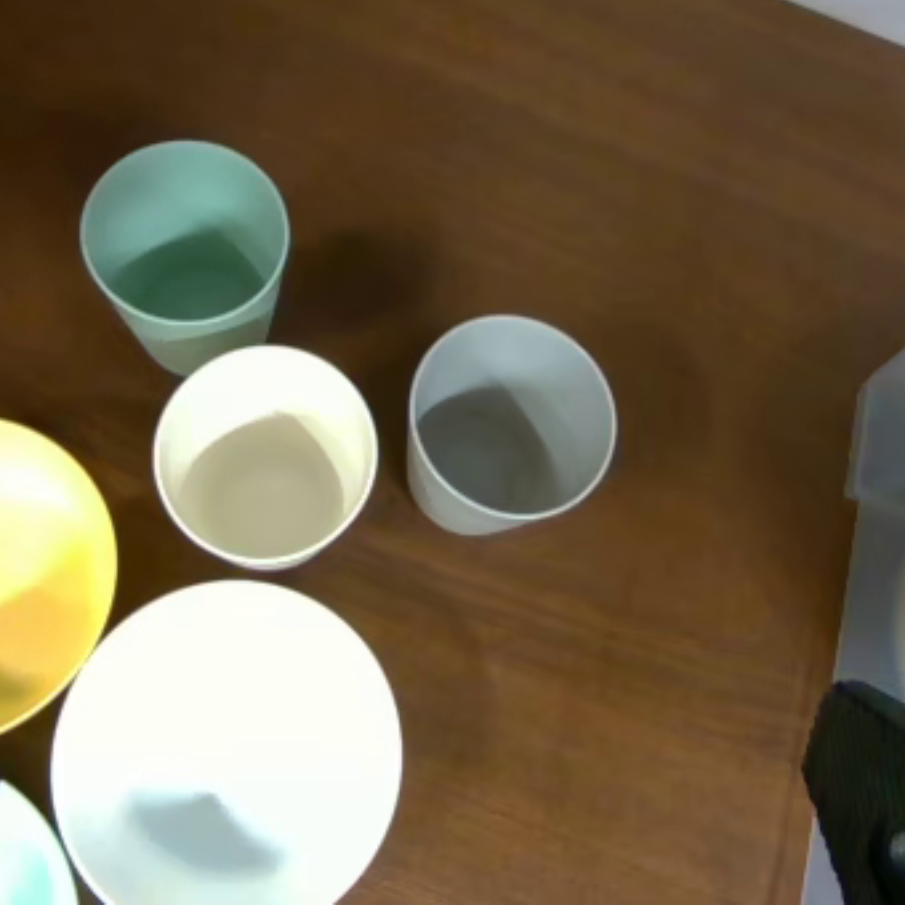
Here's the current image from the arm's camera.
**If the arm reached for the image centre instead of the cup, which way would it be off from the cup, left or right?**
right

**If this photo were flipped horizontally, would the cup appear on the right or left side of the gripper?**
right

